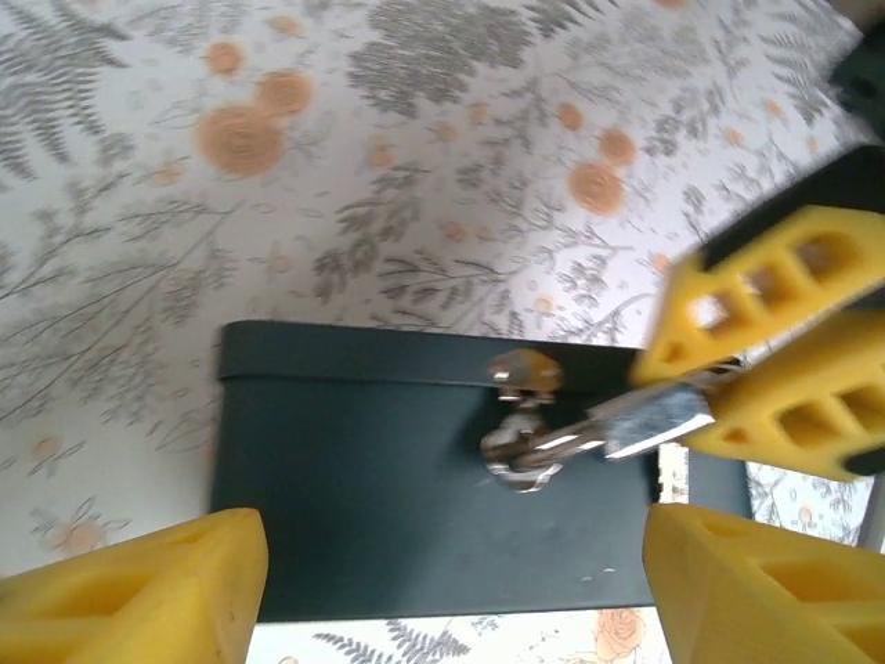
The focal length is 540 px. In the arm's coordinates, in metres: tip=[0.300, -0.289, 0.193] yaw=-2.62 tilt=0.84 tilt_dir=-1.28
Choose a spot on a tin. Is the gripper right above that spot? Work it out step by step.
Tin: at (389, 513)
Going straight down, the gripper lands at: (409, 531)
Gap right in the picture ≈ -0.006 m
Gap up in the picture ≈ 0.004 m
Picture right, in the arm's axes = (cos(yaw), sin(yaw)) = (cos(-2.62), sin(-2.62)) = (-0.867, -0.498)
Picture up, in the arm's axes = (-sin(yaw), cos(yaw)) = (0.498, -0.867)
Move = gap right · picture right + gap up · picture up = -0.006 · (-0.867, -0.498) + 0.004 · (0.498, -0.867) = (0.007, 0.000) m
Goal = tip + move = (0.300, -0.289) + (0.007, 0.000) = (0.307, -0.289) m
Distance to move = √(0.007² + 0.000²) = 0.007 m
Lined up (within 0.02 m)? 0.007 < 0.02, so yes
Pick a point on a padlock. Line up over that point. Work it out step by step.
Padlock: at (650, 422)
Going straight down, the gripper lands at: (409, 531)
Gap right in the picture ≈ 0.053 m
Gap up in the picture ≈ 0.025 m
Picture right, in the arm's axes = (cos(yaw), sin(yaw)) = (cos(-2.62), sin(-2.62)) = (-0.867, -0.498)
Picture up, in the arm's axes = (-sin(yaw), cos(yaw)) = (0.498, -0.867)
Move = gap right · picture right + gap up · picture up = 0.053 · (-0.867, -0.498) + 0.025 · (0.498, -0.867) = (-0.034, -0.048) m
Goal = tip + move = (0.300, -0.289) + (-0.034, -0.048) = (0.266, -0.337) m
Distance to move = √((-0.034)² + (-0.048)²) = 0.059 m
Lined up already (within 0.02 m)? 0.059 ≥ 0.02, so no
